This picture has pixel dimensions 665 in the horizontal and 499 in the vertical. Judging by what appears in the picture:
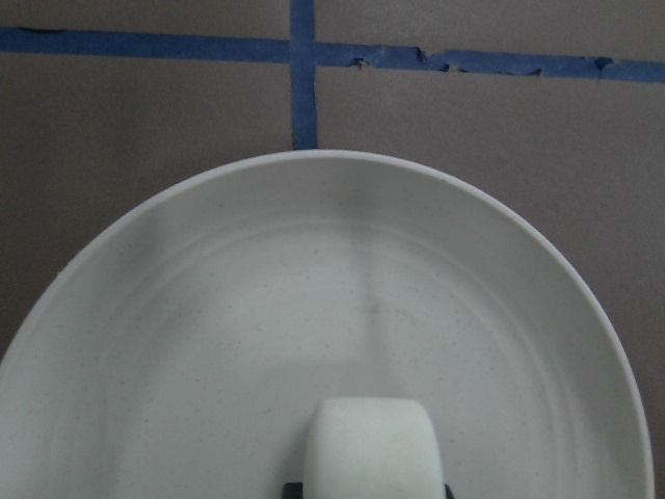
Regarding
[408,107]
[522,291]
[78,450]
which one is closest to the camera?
[78,450]

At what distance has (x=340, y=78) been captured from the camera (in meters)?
0.189

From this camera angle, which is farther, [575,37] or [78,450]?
[575,37]

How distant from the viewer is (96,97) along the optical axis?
0.175 metres

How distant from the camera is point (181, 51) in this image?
0.182 meters

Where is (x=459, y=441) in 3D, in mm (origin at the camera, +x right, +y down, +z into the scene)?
(44, 66, 169)

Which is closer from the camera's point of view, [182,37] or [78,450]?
[78,450]

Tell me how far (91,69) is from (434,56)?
132mm

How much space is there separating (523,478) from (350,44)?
174mm

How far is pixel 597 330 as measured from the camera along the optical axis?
0.527 feet

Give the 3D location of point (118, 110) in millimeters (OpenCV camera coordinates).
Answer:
(-78, -51, 175)

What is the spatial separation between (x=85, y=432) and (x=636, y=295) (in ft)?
0.675

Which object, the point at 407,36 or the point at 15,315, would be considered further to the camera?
the point at 407,36

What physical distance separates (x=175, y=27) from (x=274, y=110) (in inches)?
1.95

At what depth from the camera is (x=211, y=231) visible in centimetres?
16.0

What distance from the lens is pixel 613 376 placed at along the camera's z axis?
160 mm

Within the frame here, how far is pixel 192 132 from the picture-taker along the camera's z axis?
0.178 meters

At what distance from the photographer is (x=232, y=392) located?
0.531 feet

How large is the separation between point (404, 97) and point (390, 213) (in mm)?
53

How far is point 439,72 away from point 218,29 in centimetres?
8.9

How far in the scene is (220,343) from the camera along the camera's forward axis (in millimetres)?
164

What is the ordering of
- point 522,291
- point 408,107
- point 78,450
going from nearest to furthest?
point 78,450 < point 522,291 < point 408,107

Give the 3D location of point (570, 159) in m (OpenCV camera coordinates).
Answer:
(0.098, -0.038, 0.198)
